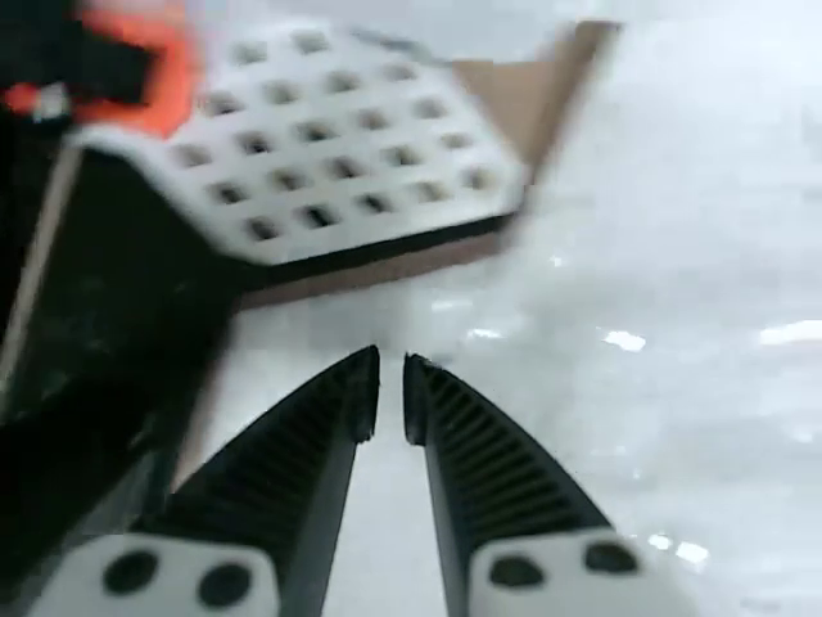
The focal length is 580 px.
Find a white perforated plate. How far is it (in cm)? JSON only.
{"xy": [398, 129], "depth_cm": 12.4}
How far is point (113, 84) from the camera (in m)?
0.114
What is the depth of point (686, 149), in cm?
14.5
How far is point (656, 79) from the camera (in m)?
0.142
